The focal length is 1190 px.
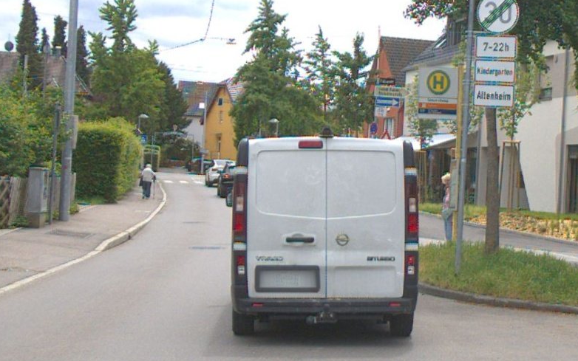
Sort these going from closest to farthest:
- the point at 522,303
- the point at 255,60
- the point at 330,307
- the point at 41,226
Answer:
1. the point at 330,307
2. the point at 522,303
3. the point at 41,226
4. the point at 255,60

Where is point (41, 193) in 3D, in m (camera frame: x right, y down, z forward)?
(-5.62, 0.28, 27.56)

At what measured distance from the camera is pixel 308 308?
11044 millimetres

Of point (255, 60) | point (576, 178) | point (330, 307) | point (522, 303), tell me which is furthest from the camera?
point (255, 60)

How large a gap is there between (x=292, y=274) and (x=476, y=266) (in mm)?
6218

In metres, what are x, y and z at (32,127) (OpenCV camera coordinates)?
(-6.29, -1.24, 29.78)

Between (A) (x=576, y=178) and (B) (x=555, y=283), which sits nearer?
(B) (x=555, y=283)

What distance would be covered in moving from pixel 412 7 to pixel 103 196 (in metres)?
28.1

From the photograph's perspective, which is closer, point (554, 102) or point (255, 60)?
point (554, 102)

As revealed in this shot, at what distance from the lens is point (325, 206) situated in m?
11.1

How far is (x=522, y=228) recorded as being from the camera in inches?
1509

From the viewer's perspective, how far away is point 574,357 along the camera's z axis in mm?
10735

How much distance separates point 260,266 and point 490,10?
7401 millimetres

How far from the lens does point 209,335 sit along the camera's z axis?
39.6 feet

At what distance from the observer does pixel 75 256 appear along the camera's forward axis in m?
23.0

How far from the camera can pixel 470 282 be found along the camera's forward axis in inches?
637

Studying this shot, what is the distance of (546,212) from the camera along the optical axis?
39.8m

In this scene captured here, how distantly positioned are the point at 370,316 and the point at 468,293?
16.2 feet

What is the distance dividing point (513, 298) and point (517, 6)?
427 centimetres

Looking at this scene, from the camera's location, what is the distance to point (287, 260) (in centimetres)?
1112

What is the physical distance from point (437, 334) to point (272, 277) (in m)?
2.23

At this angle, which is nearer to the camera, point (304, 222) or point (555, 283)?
point (304, 222)

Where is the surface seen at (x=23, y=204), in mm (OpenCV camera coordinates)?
(-6081, 518, 27807)
